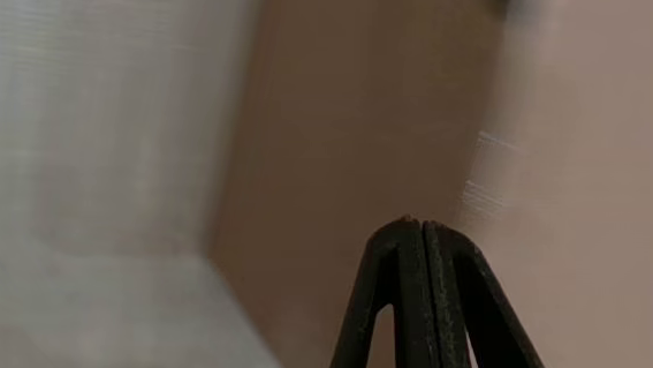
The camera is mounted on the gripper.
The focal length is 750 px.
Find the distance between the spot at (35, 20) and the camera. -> 256 mm
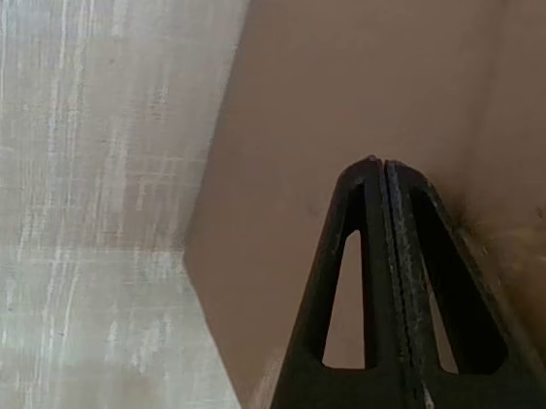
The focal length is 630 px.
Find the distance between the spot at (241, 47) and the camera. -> 209 mm
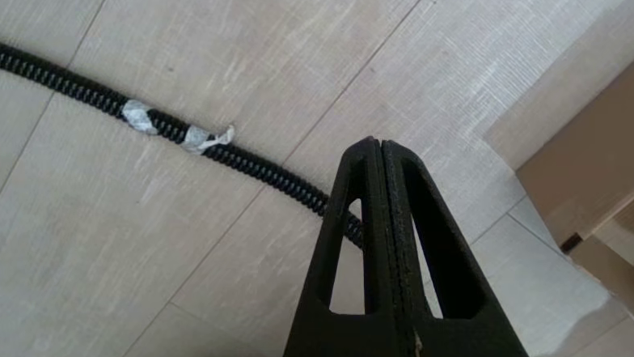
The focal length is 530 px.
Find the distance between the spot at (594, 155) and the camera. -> 404 mm
